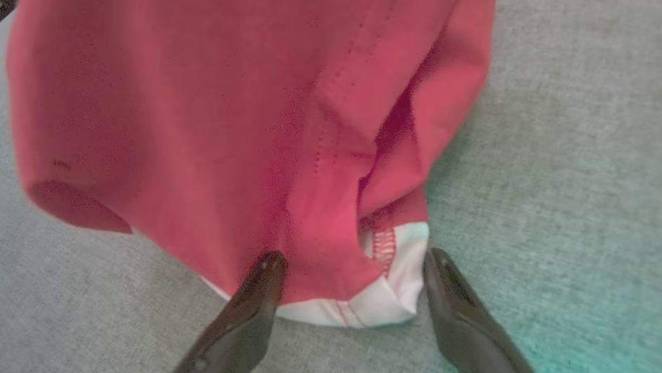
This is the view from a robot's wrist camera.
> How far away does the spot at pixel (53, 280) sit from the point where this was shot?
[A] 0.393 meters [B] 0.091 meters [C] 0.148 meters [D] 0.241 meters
[C] 0.148 meters
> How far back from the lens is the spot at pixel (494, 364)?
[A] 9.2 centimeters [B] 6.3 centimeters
[B] 6.3 centimeters
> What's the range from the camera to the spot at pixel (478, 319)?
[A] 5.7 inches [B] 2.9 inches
[B] 2.9 inches
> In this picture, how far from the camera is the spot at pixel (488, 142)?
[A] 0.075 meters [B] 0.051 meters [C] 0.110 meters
[C] 0.110 meters
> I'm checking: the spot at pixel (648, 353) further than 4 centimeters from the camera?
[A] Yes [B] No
[A] Yes
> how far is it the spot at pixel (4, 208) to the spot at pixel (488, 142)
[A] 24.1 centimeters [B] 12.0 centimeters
[A] 24.1 centimeters
